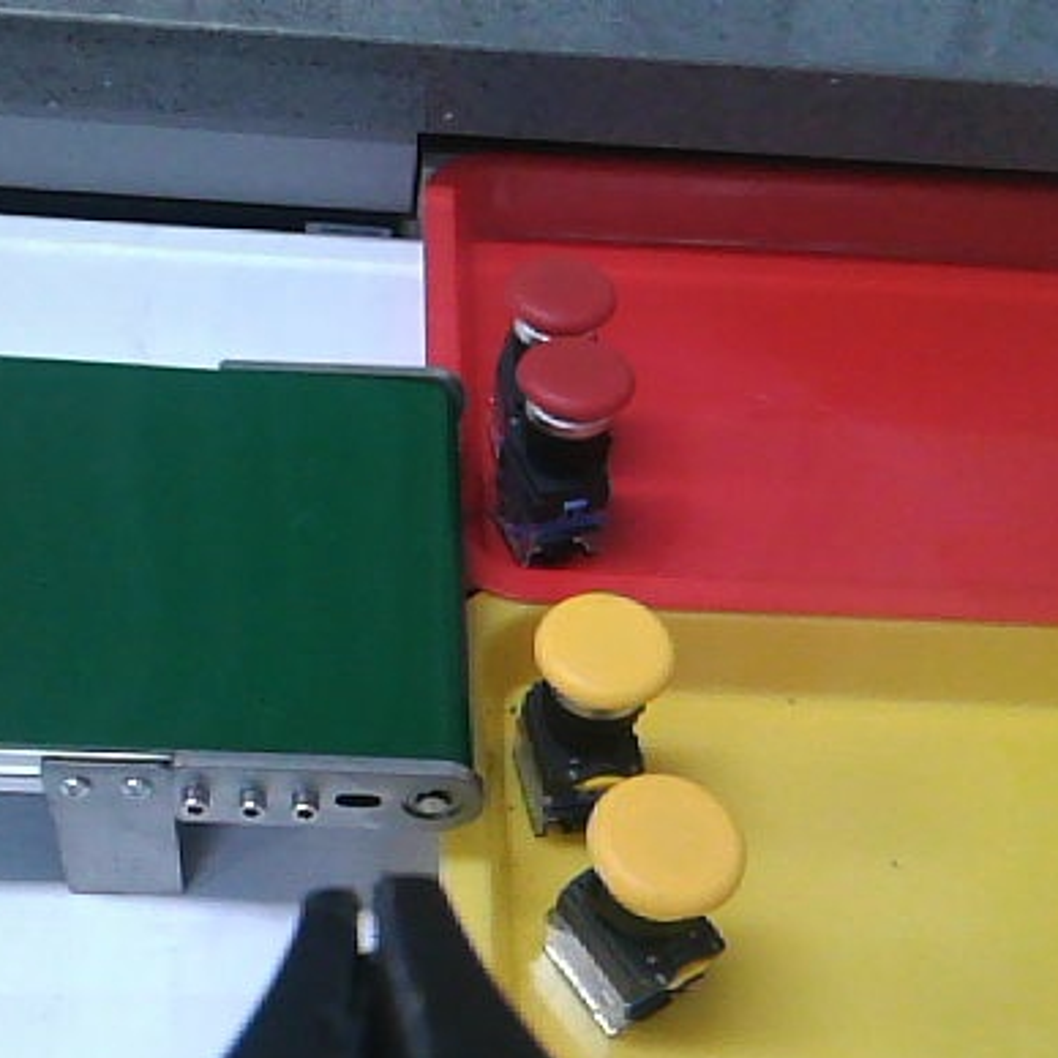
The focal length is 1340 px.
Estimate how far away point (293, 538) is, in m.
0.39
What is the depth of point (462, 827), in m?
0.38
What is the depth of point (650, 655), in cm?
35.4
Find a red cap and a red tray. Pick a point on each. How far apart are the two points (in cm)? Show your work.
Red cap: at (565, 298), depth ≈ 44.7 cm
Red tray: at (933, 396), depth ≈ 53.9 cm
Difference across the image ≈ 16.1 cm
Depth difference = 53.9 - 44.7 = 9.2 cm
Distance = sqrt(difference across the image^2 + depth difference^2) = sqrt(16.1^2 + 9.2^2) = 18.5 cm
